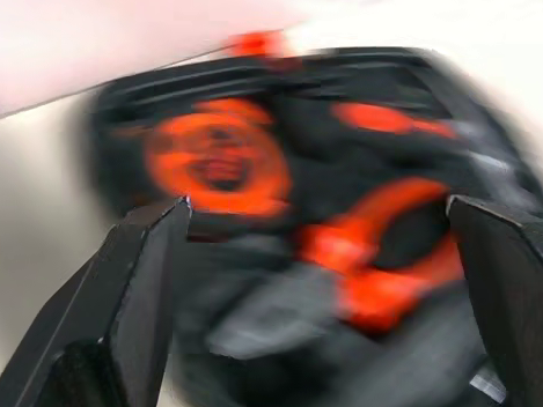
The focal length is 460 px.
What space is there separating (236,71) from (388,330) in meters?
0.135

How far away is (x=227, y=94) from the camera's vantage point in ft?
0.686

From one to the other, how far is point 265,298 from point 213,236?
2.9cm

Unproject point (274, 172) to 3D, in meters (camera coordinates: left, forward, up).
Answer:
(-0.002, 0.193, 0.013)

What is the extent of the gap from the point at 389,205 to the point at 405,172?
0.98 inches

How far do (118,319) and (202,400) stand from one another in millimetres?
91

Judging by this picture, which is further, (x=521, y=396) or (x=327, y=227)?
(x=327, y=227)

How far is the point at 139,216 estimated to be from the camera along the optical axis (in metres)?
0.084

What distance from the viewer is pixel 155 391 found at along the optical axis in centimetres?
7.7

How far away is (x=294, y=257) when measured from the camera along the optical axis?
173 mm

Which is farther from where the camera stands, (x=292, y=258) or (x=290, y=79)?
(x=290, y=79)

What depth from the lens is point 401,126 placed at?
0.751ft

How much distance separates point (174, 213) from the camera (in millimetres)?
92

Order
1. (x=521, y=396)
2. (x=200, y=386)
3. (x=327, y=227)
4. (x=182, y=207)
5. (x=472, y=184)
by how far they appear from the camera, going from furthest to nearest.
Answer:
(x=472, y=184), (x=327, y=227), (x=200, y=386), (x=182, y=207), (x=521, y=396)

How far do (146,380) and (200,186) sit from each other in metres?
0.110

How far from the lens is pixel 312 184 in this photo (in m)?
0.195

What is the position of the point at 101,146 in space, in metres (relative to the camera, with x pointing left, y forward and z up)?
(0.064, 0.174, 0.022)

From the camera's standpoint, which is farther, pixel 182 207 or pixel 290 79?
pixel 290 79

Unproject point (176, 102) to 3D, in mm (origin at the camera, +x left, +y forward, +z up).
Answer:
(41, 196, 44)

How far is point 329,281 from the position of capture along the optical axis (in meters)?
0.170

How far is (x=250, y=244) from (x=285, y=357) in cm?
4.2

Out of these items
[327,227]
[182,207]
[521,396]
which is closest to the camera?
[521,396]

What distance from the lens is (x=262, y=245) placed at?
0.563 ft
